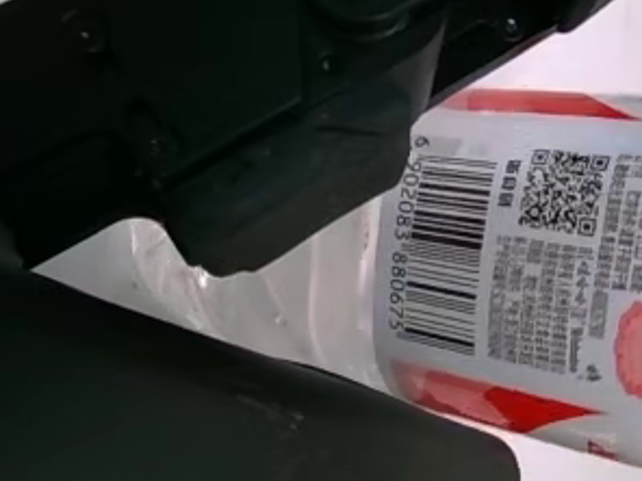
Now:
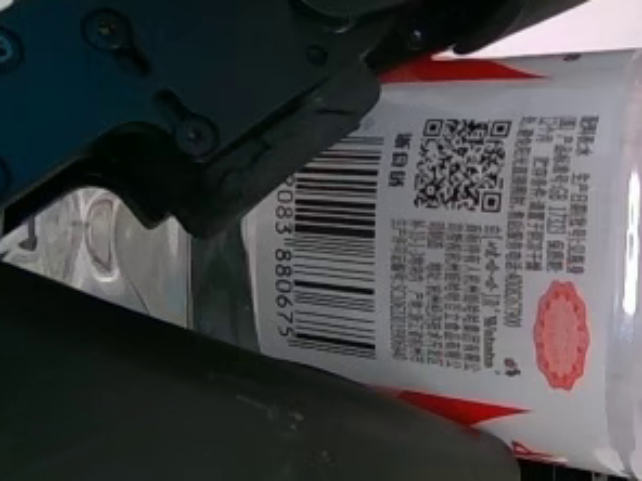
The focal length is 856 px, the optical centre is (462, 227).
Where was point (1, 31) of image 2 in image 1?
on the gripper
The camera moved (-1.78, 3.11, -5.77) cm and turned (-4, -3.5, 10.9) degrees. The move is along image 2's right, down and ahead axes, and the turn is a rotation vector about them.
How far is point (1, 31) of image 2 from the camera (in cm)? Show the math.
Same point in image 1: it moves with the camera, so can't triangulate
Depth by eye ≈ 6.7 cm
